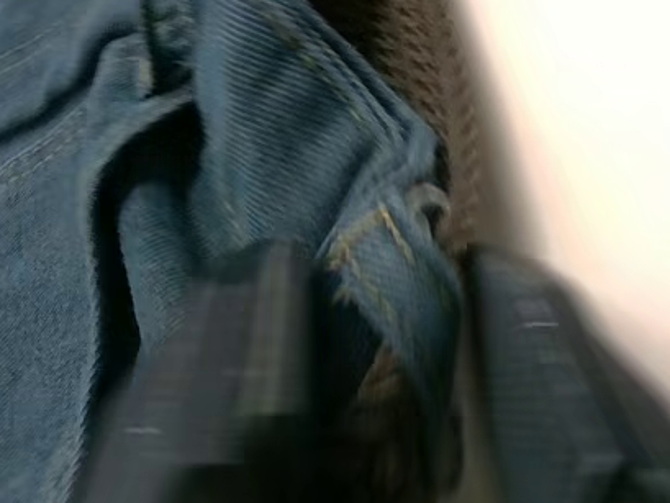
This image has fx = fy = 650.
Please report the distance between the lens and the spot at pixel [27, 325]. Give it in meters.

About 0.130 m.

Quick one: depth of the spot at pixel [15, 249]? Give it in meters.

About 0.141 m.

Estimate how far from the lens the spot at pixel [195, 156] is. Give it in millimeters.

About 122 mm.

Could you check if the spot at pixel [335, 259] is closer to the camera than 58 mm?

No.

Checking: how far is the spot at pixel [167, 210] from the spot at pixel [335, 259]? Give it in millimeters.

About 45 mm.

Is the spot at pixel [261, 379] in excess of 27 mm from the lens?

Yes.

